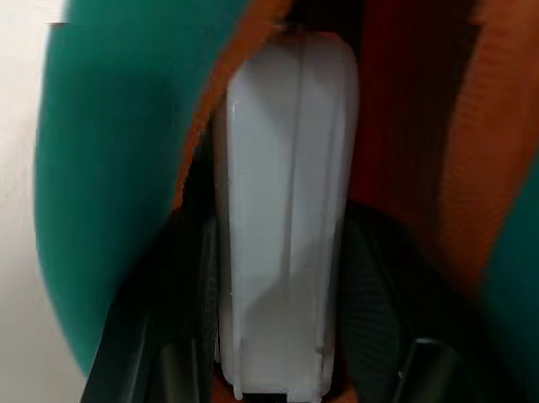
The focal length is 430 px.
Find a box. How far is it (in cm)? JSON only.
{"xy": [284, 212], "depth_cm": 7.5}
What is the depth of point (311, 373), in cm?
8.9
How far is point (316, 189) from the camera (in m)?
0.07
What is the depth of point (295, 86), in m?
0.07
